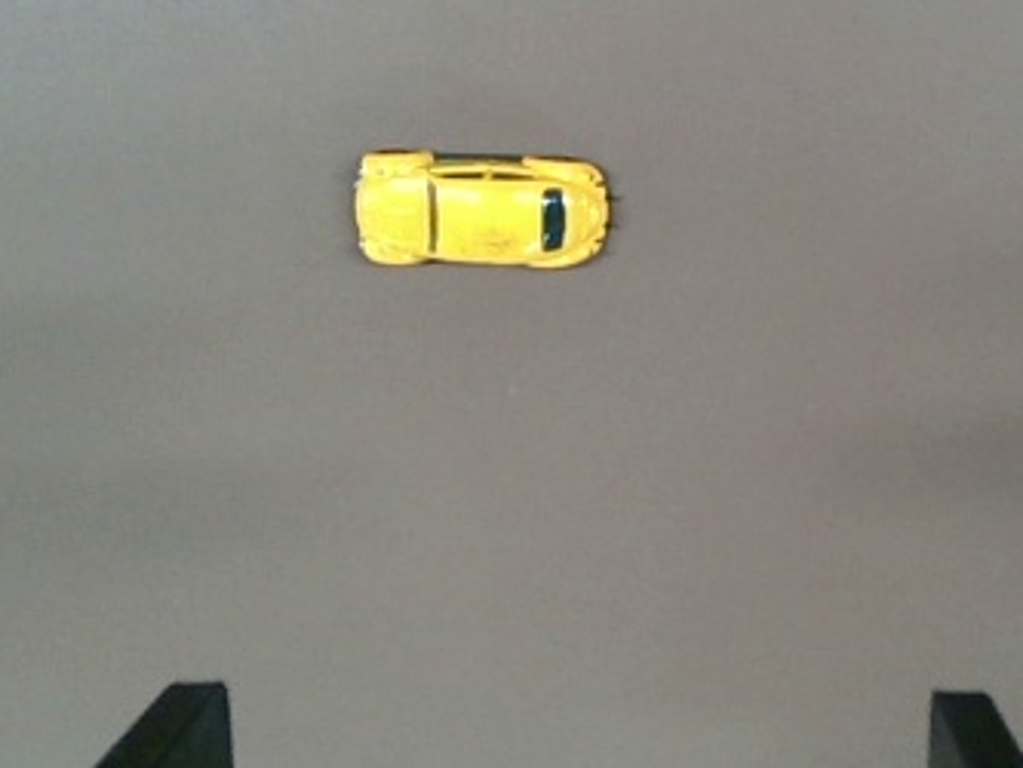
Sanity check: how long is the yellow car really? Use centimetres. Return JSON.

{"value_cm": 10.4}

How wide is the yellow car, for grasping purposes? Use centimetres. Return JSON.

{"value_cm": 4.6}

